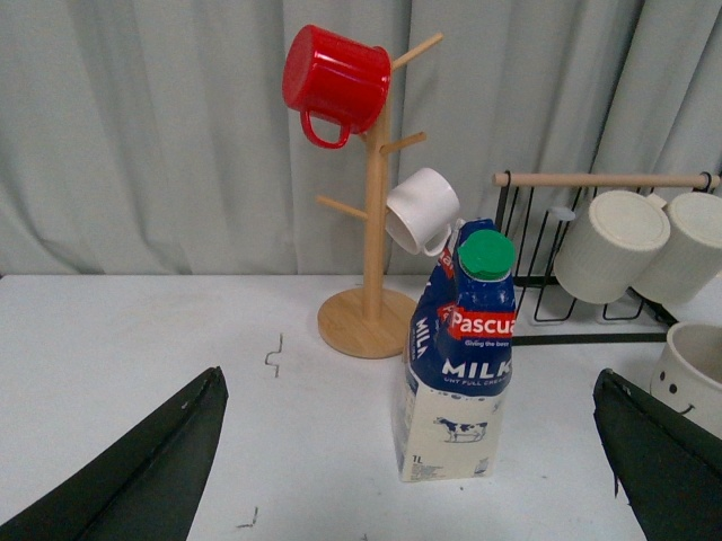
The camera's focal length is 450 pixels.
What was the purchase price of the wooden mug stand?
The photo cannot tell.

The cup at (x=688, y=372) is how far from the camera?
around 34.5 centimetres

What's the spatial distance between point (x=422, y=91) and the milk at (x=457, y=361)?
around 30.8 centimetres

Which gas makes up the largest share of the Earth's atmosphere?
Nitrogen makes up the largest share of the Earth's atmosphere.

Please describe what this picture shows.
A milk carton stands on a white surface in front of a wooden stand holding a red mug and a white mug, with more white cups and a black rack to the right, a pale curtain behind, and two dark gripper fingers in the foreground.

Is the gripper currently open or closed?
It is open.

How far off is point (x=476, y=86) from whoever took this picture?
around 46.6 centimetres

